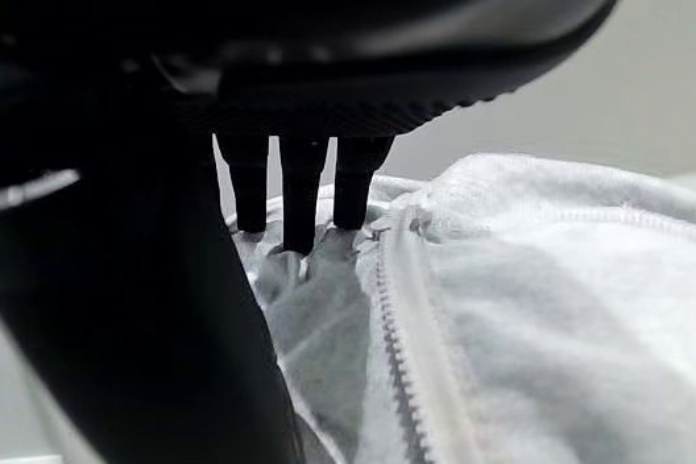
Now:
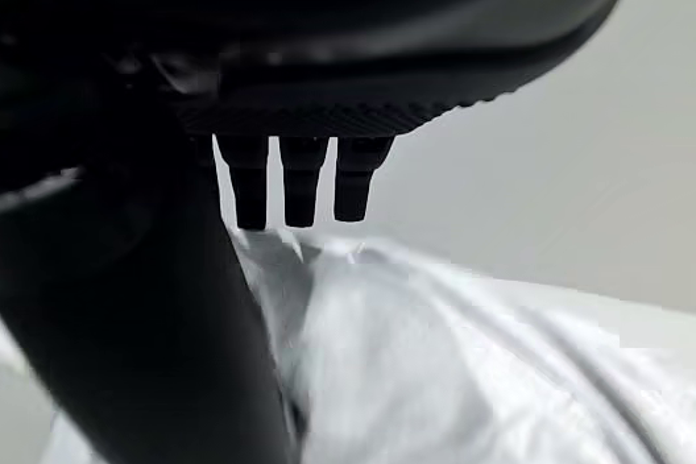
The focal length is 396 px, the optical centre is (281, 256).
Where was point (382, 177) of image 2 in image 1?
hidden
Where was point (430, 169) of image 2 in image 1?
hidden
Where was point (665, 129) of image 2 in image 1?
hidden
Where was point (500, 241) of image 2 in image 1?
hidden
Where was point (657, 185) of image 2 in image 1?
[583, 83]
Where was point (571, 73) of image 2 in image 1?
hidden
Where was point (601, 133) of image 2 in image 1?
hidden
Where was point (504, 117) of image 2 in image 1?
hidden
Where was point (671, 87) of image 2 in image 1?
out of view
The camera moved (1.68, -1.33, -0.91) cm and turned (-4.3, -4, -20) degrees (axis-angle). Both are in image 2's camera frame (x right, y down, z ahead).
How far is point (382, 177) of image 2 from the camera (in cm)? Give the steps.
In image 1: hidden, so can't triangulate
Depth ≈ 38.6 cm
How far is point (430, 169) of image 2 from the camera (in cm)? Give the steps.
In image 1: hidden, so can't triangulate
Depth ≈ 37.4 cm
